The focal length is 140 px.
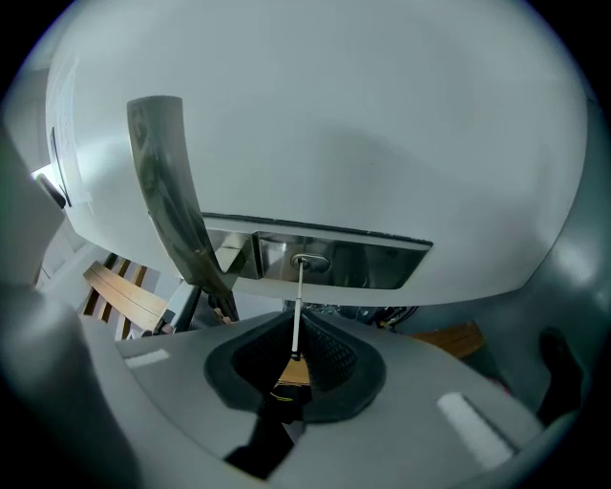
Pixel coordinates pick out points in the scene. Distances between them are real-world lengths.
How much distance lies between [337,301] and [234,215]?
0.548 feet

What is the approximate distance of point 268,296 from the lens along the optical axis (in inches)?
7.57

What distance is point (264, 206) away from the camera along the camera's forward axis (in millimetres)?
120

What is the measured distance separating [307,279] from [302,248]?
0.138ft

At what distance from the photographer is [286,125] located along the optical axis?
3.30 inches

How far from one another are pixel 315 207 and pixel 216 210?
0.09 metres

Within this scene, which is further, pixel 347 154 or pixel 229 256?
pixel 229 256

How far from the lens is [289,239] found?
0.12 metres

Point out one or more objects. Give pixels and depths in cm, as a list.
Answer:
- steel lock plate (368, 264): 13.6 cm

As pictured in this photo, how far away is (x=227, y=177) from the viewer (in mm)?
106

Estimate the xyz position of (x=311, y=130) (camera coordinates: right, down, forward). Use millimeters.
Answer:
(5, -77, 85)

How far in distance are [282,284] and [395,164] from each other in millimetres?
167

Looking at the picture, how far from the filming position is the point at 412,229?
121 mm

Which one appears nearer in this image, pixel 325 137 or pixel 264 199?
pixel 325 137

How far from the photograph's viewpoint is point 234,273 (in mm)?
117

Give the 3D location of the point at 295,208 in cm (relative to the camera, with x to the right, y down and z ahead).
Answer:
(-0.8, -2.9, 12.0)

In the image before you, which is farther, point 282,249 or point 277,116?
point 282,249

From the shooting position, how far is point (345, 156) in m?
0.09
